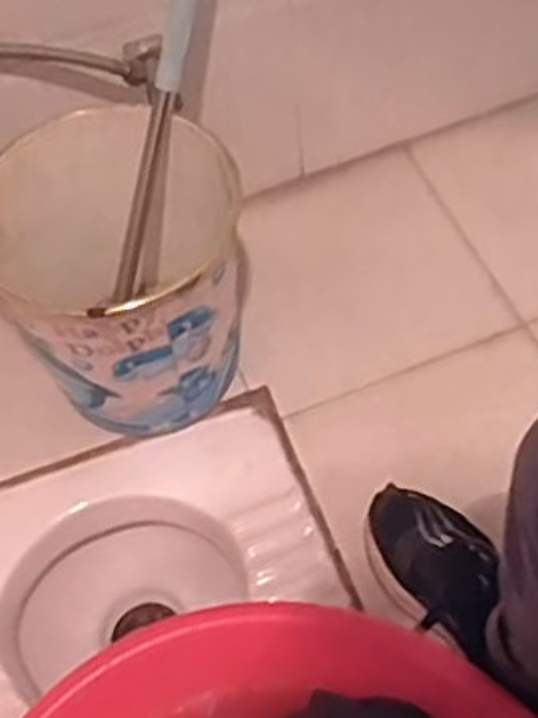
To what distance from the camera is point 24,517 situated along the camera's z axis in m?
1.002

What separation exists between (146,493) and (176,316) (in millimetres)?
246

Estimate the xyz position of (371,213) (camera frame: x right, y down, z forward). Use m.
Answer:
(0.128, -0.183, 1.193)

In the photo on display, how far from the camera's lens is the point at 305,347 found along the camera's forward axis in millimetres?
1094

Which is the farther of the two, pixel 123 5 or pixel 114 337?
pixel 123 5

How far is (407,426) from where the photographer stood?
40.10 inches

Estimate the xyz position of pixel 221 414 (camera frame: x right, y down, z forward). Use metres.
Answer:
(-0.053, 0.060, 1.058)

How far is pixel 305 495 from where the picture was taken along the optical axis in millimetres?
995

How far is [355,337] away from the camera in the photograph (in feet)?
3.615

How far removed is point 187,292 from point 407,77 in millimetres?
527

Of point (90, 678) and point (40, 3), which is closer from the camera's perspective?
point (90, 678)

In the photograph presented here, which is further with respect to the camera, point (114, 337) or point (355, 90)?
point (355, 90)

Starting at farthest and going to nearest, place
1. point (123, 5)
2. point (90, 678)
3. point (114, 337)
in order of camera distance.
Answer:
point (123, 5)
point (114, 337)
point (90, 678)

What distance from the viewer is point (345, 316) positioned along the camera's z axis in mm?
1118

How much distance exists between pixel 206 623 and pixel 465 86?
77.3cm

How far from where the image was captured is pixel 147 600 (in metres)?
1.138

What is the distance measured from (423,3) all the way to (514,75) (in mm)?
162

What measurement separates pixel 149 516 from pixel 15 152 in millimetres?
394

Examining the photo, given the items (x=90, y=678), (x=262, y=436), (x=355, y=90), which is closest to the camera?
(x=90, y=678)

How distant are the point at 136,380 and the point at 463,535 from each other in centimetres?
32.9

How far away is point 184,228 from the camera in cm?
102.6

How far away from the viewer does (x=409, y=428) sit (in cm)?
101.7

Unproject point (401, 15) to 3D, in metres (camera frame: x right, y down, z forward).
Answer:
(0.158, -0.409, 1.120)
